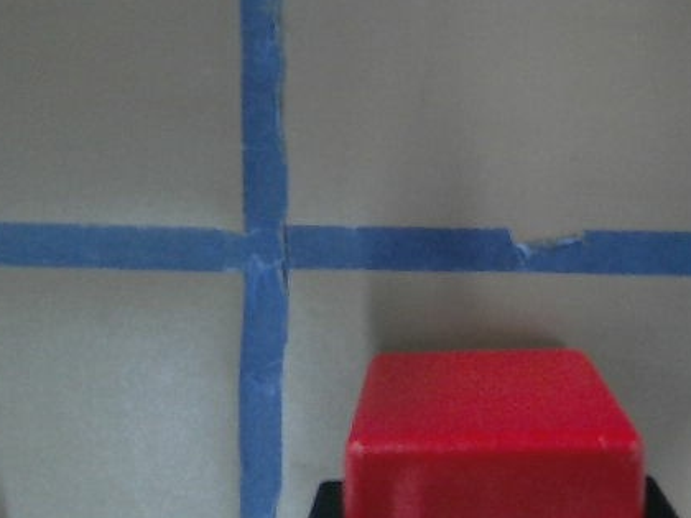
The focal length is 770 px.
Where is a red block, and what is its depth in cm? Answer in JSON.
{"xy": [496, 464], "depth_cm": 12.2}
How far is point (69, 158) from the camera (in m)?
0.169
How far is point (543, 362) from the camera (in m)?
0.164
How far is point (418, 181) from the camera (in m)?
0.168
